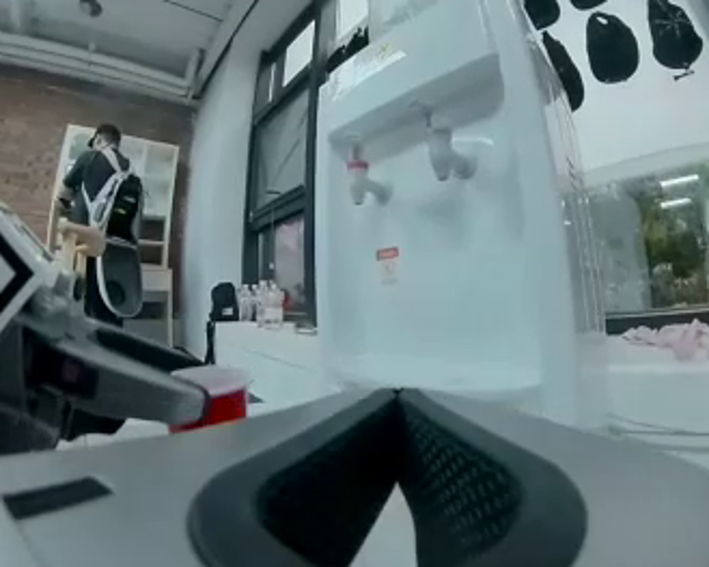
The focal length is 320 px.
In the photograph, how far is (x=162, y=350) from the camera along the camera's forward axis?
268 mm

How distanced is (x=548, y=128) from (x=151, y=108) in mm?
3798

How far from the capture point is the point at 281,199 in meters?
1.899

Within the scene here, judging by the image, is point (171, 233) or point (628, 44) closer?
point (628, 44)

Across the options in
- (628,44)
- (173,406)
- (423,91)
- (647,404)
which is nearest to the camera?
(173,406)

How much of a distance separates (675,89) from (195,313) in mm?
2946

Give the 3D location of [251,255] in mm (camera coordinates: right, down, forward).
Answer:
(-752, -193, 2347)

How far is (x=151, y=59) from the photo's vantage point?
104.85 inches

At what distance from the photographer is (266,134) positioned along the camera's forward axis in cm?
221.6

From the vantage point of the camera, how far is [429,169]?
328 millimetres

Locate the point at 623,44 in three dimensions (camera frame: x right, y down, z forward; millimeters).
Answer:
(701, -624, 536)

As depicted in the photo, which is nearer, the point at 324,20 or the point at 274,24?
the point at 324,20

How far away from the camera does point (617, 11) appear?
525mm

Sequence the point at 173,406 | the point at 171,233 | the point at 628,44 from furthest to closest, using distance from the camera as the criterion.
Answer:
the point at 171,233, the point at 628,44, the point at 173,406

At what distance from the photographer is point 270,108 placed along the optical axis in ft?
6.971

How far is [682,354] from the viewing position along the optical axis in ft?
1.216

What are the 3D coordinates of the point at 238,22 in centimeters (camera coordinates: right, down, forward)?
(-103.3, -206.6, 212.6)

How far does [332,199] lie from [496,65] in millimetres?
249

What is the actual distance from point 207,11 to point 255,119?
117.1 cm

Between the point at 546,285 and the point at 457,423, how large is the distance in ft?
0.585

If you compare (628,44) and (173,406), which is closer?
(173,406)

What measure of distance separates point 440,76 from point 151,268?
2.786 m

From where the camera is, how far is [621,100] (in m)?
0.580
